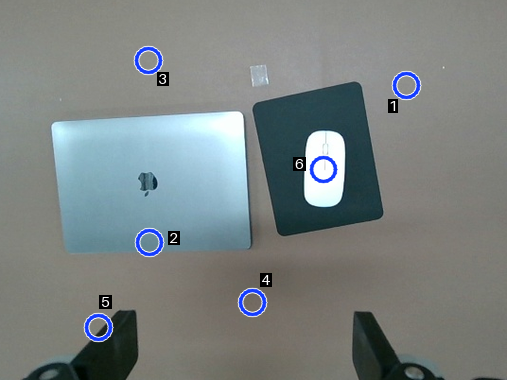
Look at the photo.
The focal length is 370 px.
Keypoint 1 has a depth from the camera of 52 centimetres.
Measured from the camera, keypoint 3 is 55 centimetres away.
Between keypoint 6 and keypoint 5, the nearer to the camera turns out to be keypoint 6.
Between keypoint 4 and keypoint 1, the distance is 41 centimetres.
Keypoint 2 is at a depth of 59 centimetres.
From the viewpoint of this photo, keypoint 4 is 59 centimetres away.
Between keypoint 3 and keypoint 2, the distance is 28 centimetres.
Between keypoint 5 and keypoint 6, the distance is 46 centimetres.
